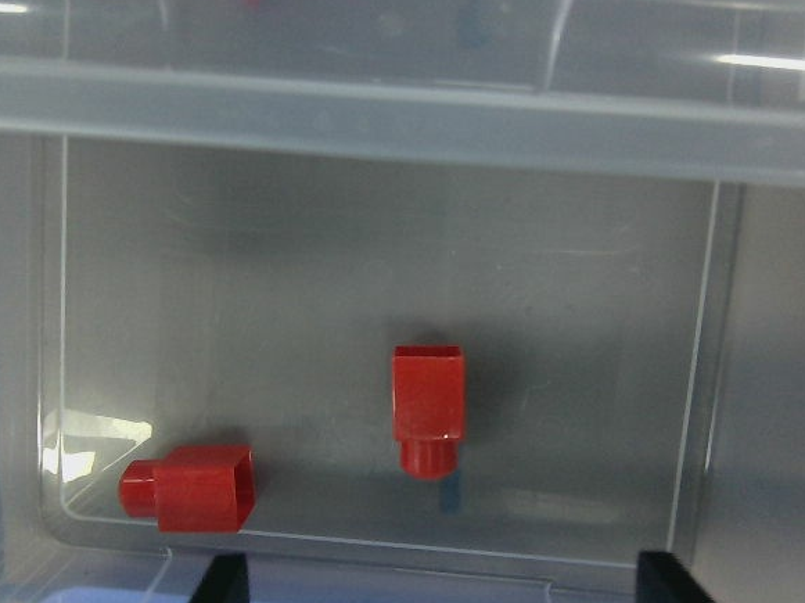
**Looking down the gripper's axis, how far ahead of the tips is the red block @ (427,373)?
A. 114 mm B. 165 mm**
A.

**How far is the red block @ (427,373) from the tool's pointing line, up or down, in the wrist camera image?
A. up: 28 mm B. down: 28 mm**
A.

